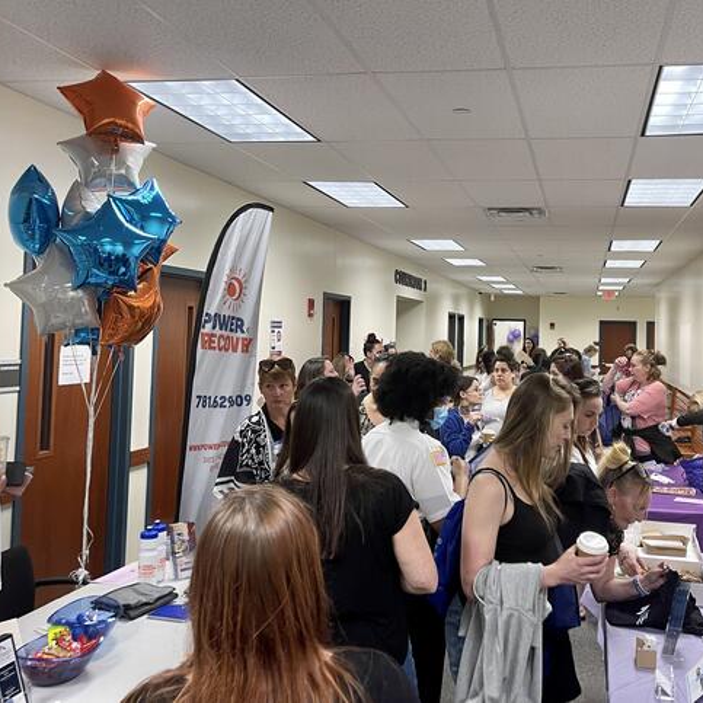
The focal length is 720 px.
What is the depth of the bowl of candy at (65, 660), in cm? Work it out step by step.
Opposite edges: (30, 683), (102, 637)
Real size ≈ 22.4 cm
Size in pixels = sqrt((102 - 30)^2 + (683 - 637)^2) = 85 px
Depth = focal length * real size / size in pixels = 720 * 22.4 / 85 = 189.7 cm
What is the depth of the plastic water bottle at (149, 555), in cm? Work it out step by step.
Opposite edges: (151, 527), (151, 583)
Real size ≈ 20.0 cm
Size in pixels = 583 - 527 = 56 px
Depth = focal length * real size / size in pixels = 720 * 20.0 / 56 = 257.1 cm
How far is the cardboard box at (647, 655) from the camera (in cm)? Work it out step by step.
Opposite edges: (646, 636), (644, 671)
Real size ≈ 10.6 cm
Size in pixels = sqrt((646 - 644)^2 + (671 - 636)^2) = 35 px
Depth = focal length * real size / size in pixels = 720 * 10.6 / 35 = 218.1 cm
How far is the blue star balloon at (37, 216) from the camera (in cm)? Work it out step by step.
Opposite edges: (24, 171), (42, 254)
Real size ≈ 33.2 cm
Size in pixels = sqrt((42 - 24)^2 + (254 - 171)^2) = 85 px
Depth = focal length * real size / size in pixels = 720 * 33.2 / 85 = 281.2 cm
